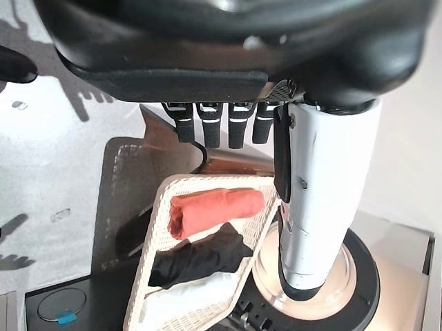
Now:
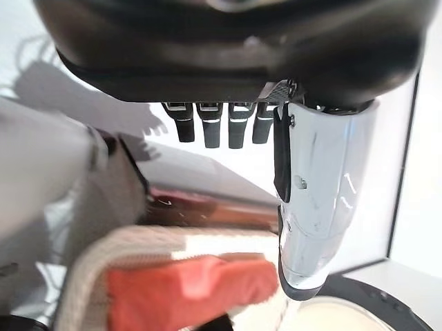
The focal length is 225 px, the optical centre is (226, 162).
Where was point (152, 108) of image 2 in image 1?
hidden
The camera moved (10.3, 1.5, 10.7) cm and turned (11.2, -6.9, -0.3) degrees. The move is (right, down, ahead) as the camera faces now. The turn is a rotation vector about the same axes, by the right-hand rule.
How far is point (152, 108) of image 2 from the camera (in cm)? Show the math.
In image 1: hidden, so can't triangulate
Estimated depth ~ 60.7 cm
